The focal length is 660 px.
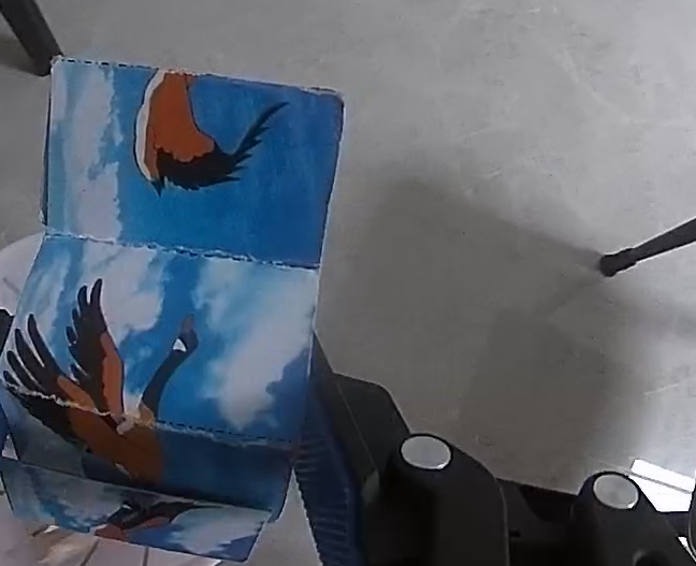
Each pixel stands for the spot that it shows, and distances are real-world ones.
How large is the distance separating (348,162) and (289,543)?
0.582 meters

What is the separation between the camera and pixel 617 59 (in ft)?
3.983

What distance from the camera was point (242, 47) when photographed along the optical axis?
1056mm

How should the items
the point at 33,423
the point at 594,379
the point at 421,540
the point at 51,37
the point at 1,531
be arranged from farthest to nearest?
the point at 594,379 > the point at 51,37 > the point at 1,531 > the point at 33,423 > the point at 421,540

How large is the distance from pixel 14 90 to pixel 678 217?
48.19 inches

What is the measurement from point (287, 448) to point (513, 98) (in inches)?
44.93

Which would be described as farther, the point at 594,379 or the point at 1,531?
the point at 594,379

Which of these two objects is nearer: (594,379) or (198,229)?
(198,229)

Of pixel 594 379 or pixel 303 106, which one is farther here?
pixel 594 379

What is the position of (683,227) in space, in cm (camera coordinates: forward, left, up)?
(88.2, -50.0, 5.5)

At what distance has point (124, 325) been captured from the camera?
10.0 centimetres

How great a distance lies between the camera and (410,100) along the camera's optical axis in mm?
1094

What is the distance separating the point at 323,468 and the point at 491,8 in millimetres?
1247

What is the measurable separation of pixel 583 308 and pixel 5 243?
0.933 metres

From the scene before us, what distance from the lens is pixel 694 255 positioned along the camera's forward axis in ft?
3.755

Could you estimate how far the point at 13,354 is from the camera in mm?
94

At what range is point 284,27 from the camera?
108.2 centimetres

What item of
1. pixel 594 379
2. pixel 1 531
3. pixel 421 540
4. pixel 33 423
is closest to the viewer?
pixel 421 540

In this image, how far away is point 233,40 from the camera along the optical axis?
1.057 meters

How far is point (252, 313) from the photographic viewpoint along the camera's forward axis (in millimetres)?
104

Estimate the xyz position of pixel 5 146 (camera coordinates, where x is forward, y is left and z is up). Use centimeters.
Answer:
(93.6, 54.0, 21.1)

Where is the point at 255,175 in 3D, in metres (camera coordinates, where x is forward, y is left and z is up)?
(0.105, 0.015, 0.017)

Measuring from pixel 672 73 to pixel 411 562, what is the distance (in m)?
1.427
